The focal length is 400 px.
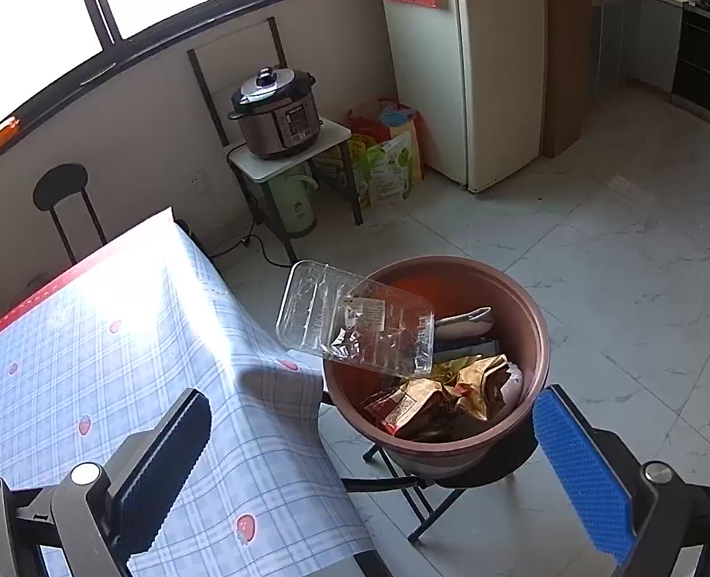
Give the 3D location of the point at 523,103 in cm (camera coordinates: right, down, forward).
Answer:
(71.0, -78.2, 146.1)

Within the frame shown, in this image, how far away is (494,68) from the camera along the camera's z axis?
1.257m

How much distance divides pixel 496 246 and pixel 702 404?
0.972 m

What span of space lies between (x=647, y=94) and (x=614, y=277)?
1987 mm

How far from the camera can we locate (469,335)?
0.519 meters

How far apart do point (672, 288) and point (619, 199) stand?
0.532m

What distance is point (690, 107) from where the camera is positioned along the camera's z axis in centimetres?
185.5

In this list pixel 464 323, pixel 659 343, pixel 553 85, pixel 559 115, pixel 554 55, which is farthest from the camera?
pixel 559 115

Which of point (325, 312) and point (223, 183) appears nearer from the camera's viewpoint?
point (325, 312)

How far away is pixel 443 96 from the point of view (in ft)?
4.697

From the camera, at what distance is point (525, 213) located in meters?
1.545

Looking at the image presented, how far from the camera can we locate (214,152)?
59.67 inches

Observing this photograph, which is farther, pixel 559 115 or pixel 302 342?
pixel 559 115

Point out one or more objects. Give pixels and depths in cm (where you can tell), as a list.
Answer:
- brown round bin (527, 337): 45.6 cm
- clear plastic clamshell box (355, 327)
- table (78, 363): 49.3 cm

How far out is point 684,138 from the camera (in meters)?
1.714

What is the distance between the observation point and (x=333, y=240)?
5.418ft

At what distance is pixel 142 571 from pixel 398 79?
5.996ft

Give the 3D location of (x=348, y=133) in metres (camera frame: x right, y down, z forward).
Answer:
(-0.027, -0.554, 1.366)
